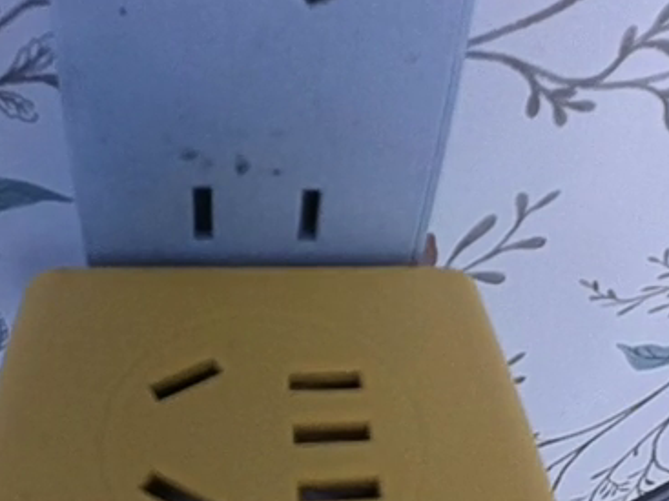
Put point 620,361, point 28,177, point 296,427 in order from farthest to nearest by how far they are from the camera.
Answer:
point 620,361 → point 28,177 → point 296,427

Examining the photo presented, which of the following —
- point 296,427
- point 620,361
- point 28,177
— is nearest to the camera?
point 296,427

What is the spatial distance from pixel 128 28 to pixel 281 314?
1.38 inches

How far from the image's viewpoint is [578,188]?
0.362 feet

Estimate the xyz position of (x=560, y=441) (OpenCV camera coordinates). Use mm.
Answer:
(65, 53, 164)

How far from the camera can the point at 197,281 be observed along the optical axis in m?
0.071

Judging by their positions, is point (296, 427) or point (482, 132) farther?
point (482, 132)

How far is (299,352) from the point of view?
2.56 inches

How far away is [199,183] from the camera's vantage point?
0.070 metres

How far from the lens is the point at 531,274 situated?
122 mm

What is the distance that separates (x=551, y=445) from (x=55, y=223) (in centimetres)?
14.1

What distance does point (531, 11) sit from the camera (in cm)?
8.9

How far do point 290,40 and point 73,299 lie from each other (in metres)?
0.038

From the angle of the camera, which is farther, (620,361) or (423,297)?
(620,361)

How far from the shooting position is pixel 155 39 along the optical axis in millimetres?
59

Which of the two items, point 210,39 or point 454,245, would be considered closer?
point 210,39

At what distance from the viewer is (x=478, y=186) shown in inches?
4.24

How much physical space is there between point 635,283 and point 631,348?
0.91 inches

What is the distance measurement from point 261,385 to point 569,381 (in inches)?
4.31

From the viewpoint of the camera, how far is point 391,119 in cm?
6.8

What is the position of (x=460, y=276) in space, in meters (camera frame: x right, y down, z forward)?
(0.016, 0.003, 0.079)

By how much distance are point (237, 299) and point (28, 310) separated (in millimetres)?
25

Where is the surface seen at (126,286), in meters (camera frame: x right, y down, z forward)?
(-0.024, 0.004, 0.070)
